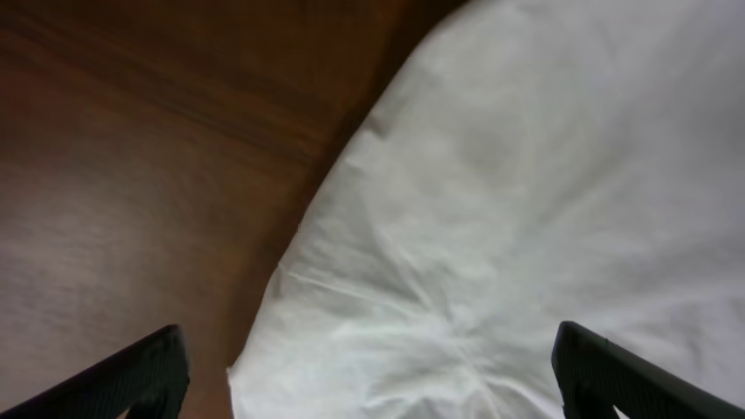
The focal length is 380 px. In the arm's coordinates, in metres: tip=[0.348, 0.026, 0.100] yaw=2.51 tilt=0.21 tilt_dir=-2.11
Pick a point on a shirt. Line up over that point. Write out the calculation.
Shirt: pixel (525, 210)
Spot straight below the gripper: (376, 223)
Error right in the image ≈ 0.079 m
Error up in the image ≈ 0.009 m
Image right, in the arm's axes = (cos(yaw), sin(yaw)) = (cos(2.51), sin(2.51)) = (-0.807, 0.590)
Image up, in the arm's axes = (-sin(yaw), cos(yaw)) = (-0.590, -0.807)
Move = error right × image right + error up × image up = 0.079 × (-0.807, 0.590) + 0.009 × (-0.590, -0.807) = (-0.069, 0.039) m
Goal = tip + move = (0.348, 0.026) + (-0.069, 0.039) = (0.279, 0.065) m
Length of the move = √((-0.069)² + 0.039²) = 0.079 m
Already lined up (within 0.02 m)? 0.079 ≥ 0.02, so no
